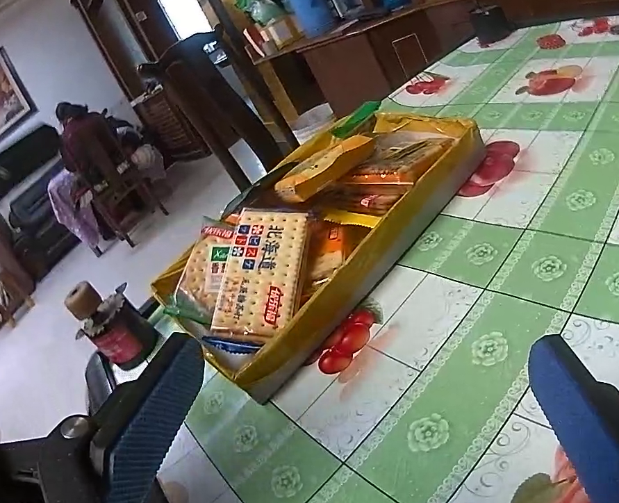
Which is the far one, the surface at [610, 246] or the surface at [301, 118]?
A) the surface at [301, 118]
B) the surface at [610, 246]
A

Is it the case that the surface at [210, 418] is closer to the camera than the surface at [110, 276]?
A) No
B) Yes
B

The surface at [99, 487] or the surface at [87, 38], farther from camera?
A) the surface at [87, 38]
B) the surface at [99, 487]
A

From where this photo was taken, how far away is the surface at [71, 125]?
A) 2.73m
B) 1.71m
A

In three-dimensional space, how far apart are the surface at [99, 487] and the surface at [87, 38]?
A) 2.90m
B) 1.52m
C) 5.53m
C

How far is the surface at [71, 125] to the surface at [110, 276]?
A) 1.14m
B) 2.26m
A

